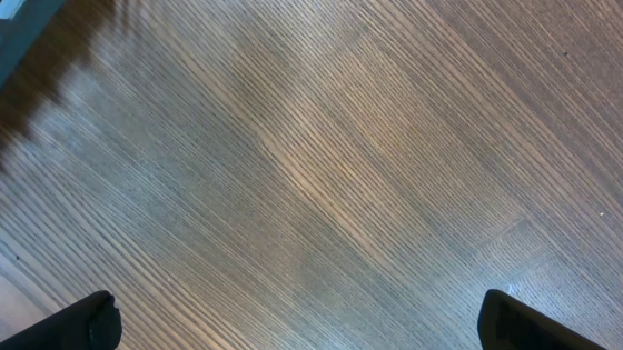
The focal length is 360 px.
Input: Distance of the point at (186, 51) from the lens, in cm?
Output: 22.6 centimetres.
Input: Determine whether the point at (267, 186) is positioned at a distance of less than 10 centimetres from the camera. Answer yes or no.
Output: No.
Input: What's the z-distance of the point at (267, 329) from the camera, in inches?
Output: 11.1 inches.
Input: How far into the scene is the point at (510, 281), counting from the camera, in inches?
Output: 10.2 inches.
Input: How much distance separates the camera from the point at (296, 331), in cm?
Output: 28.2 centimetres.
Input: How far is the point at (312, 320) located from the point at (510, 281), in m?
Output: 0.148 metres.
